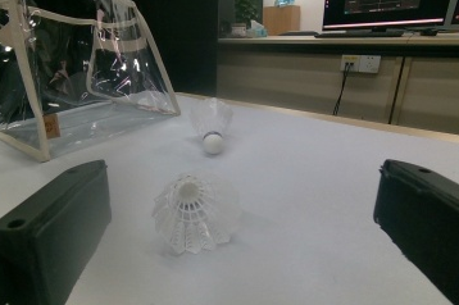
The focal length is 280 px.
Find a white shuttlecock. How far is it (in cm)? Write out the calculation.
Pixel: (196, 212)
Edges: (155, 221), (237, 202)
Size in pixels = √((237 - 155)² + (221 - 202)²) = 84 px
Actual size ≈ 6.3 cm
Distance from the camera = focal length × actual size / size in pixels = 280 × 6.3 / 84 = 21.0 cm
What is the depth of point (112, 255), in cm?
20.4
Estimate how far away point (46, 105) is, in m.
0.365
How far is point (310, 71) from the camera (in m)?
1.292
